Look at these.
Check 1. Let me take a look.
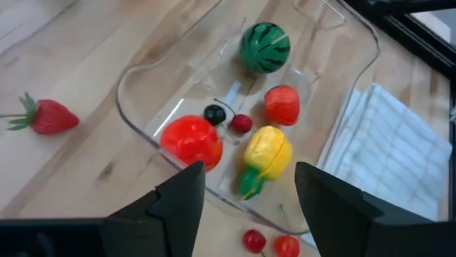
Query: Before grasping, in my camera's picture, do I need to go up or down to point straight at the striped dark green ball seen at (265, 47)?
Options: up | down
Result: up
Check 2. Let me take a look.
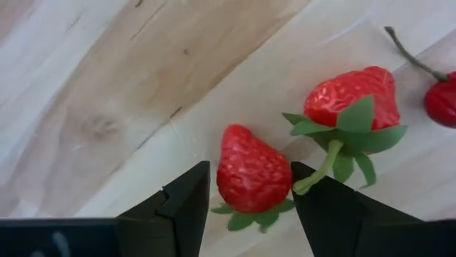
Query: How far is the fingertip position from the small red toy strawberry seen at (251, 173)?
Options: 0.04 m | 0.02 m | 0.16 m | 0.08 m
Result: 0.02 m
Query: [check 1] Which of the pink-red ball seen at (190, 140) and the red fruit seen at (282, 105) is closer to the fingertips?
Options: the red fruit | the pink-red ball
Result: the pink-red ball
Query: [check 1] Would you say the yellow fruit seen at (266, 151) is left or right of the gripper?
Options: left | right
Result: right
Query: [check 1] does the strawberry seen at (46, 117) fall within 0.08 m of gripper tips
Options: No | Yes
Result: No
